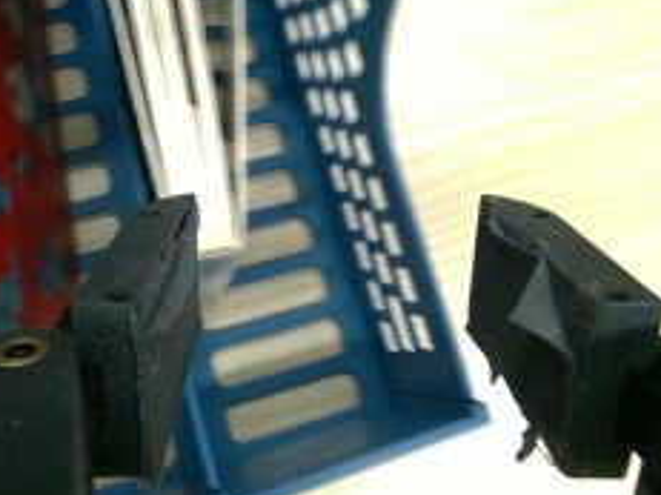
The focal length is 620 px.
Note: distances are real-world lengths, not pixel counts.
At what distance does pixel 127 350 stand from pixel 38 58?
0.224 metres

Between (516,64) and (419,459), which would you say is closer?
(419,459)

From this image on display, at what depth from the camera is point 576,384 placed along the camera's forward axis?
0.081 m

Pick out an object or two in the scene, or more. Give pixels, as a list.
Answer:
- pale books (173,58)

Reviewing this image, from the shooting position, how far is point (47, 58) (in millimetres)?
265

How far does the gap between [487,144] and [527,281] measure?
0.237m

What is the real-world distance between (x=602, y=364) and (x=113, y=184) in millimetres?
236

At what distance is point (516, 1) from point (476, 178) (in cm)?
10.7

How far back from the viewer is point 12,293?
0.595 feet

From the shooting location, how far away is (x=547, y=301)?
8.7 centimetres

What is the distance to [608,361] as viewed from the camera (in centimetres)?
7.8

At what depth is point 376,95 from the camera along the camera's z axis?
0.662 feet

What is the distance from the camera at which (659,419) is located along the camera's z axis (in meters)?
0.074

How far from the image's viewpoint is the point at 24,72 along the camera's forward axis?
0.229 m

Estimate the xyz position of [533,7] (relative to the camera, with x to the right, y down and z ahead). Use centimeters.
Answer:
(11.0, -13.1, 33.9)

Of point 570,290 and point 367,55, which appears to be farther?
point 367,55

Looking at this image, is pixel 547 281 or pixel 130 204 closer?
pixel 547 281

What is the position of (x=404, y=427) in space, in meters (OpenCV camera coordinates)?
(0.024, 0.058, 0.206)
